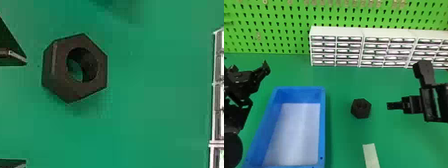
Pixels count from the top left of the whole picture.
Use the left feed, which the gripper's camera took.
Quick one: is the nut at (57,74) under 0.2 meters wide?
yep

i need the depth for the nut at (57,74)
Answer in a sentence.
In this image, the depth of the nut at (57,74) is roughly 27.9 centimeters.

